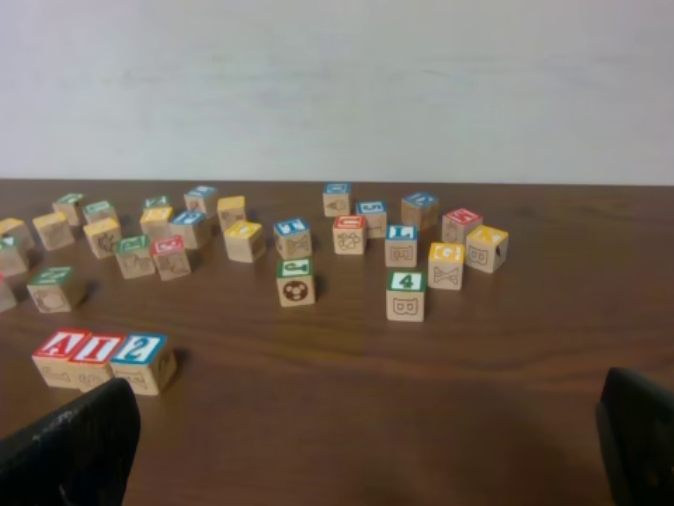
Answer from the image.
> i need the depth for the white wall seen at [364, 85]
Its depth is about 56.3 centimetres.
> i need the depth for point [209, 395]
Its depth is about 32.2 centimetres.
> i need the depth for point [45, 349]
Its depth is about 33.1 centimetres.
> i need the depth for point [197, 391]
Its depth is about 32.7 centimetres.
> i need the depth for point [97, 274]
Its depth is about 47.1 centimetres.
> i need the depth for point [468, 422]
Its depth is about 28.6 centimetres.
